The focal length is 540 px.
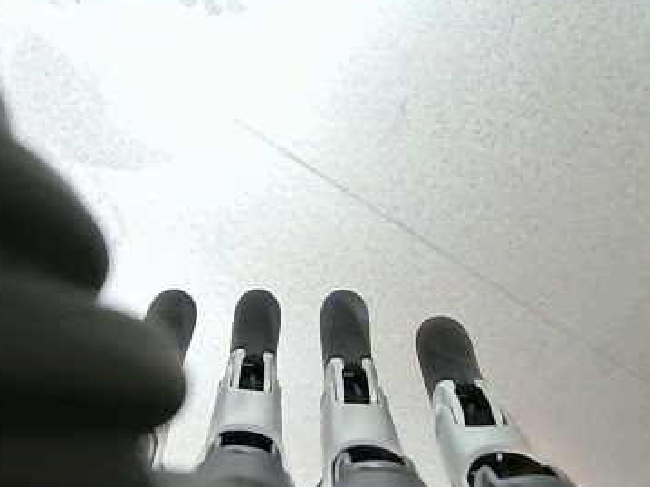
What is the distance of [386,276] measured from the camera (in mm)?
671

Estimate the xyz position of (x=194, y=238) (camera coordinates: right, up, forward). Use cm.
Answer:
(-15.0, 0.7, 61.1)

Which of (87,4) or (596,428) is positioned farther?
(596,428)

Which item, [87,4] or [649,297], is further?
[649,297]

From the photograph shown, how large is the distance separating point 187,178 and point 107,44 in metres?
0.151

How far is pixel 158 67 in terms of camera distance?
0.545 meters

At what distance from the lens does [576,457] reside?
828mm

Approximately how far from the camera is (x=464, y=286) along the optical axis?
0.694m

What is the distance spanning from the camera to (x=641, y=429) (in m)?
0.829

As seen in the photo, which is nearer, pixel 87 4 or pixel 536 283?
pixel 87 4

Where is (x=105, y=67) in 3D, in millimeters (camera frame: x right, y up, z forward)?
(-219, 176, 534)

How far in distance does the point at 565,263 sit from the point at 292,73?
402 millimetres

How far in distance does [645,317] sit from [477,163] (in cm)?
32.6

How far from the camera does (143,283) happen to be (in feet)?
2.016

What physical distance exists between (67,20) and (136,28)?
0.215 feet

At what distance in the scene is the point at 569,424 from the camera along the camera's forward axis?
80.3 cm

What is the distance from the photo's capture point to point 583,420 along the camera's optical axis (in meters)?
0.805

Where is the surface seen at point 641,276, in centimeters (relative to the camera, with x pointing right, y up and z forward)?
(38.6, -4.4, 72.8)

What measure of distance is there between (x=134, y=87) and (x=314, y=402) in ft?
1.472

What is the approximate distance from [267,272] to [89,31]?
315mm

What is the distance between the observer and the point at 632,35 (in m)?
0.618
